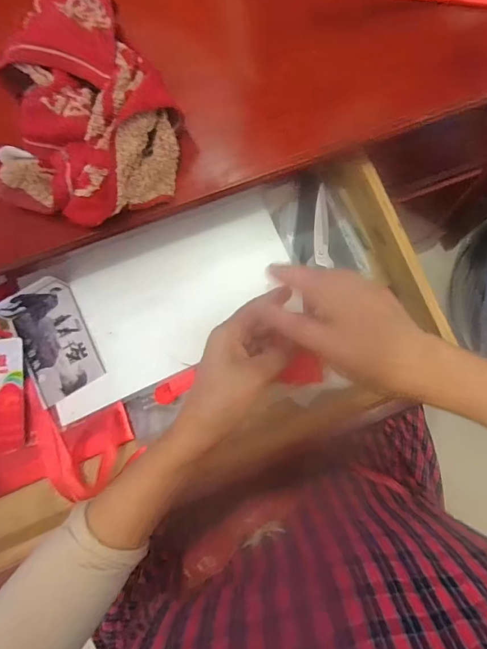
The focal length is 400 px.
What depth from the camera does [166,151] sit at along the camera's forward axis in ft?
1.130

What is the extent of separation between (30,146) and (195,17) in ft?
1.134

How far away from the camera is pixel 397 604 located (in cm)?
21.3

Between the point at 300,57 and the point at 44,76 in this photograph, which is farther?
the point at 300,57

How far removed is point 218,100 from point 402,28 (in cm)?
32.1

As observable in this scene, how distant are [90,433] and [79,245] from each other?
0.212 metres

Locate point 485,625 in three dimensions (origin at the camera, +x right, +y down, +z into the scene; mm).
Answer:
(122, 147, 197)

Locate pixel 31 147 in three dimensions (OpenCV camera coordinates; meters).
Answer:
(-0.181, -0.159, 0.362)

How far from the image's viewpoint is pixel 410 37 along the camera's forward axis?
55.9cm

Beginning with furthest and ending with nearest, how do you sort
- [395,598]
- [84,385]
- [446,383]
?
1. [84,385]
2. [446,383]
3. [395,598]

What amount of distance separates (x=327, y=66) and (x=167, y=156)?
46.1 cm

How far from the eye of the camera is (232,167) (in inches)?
30.07

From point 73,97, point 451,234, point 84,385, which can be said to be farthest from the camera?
point 451,234

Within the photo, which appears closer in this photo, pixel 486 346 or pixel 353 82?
pixel 353 82

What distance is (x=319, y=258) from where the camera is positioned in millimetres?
357

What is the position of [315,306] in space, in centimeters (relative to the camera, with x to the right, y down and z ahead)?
(5.5, -1.6, 28.2)

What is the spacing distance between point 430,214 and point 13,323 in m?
0.860

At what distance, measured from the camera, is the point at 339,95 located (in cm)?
66.5

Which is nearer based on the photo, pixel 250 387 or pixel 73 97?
pixel 250 387

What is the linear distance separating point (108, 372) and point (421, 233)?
2.694 ft

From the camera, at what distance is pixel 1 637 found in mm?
311

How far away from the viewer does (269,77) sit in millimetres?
640

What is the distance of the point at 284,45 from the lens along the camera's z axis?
1.949 ft
